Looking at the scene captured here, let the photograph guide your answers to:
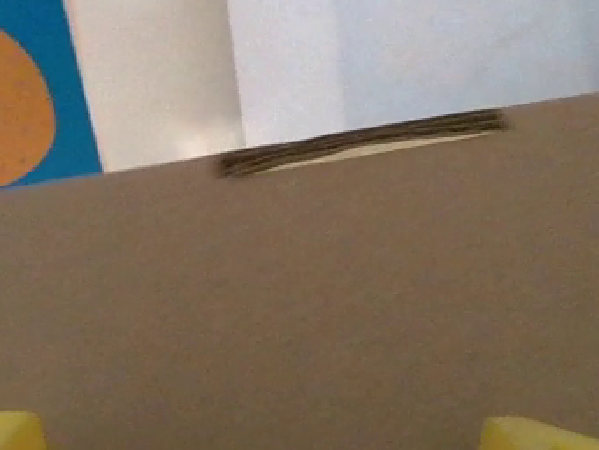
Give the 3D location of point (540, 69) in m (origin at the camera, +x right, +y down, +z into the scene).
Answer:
(0.070, -0.046, 0.206)

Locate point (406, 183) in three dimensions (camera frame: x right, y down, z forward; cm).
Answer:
(2.0, -0.8, 13.3)

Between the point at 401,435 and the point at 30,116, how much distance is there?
0.582 metres

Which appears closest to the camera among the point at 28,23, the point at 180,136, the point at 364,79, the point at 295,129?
the point at 364,79

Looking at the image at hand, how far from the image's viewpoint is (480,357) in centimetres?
11.2

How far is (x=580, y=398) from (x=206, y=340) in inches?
2.30

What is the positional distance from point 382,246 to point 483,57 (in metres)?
0.131

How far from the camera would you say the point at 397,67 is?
0.965 ft

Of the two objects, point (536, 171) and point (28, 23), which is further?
point (28, 23)

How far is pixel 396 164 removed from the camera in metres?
0.136

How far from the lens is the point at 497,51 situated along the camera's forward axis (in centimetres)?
22.4

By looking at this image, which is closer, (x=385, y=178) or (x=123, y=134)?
(x=385, y=178)

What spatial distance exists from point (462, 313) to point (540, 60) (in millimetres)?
117

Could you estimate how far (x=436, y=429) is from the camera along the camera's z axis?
0.346 ft

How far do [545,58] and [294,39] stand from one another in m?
0.233

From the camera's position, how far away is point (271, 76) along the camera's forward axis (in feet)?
1.579

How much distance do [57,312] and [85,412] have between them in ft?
0.064

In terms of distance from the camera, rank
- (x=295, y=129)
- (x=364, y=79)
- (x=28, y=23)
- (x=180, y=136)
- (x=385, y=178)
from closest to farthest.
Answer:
1. (x=385, y=178)
2. (x=364, y=79)
3. (x=295, y=129)
4. (x=28, y=23)
5. (x=180, y=136)

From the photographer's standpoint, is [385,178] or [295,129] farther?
[295,129]

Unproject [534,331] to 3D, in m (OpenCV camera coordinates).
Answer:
(0.038, 0.017, 0.115)

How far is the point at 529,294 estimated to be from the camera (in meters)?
0.119

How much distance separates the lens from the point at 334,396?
108 millimetres

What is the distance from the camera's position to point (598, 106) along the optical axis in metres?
0.145
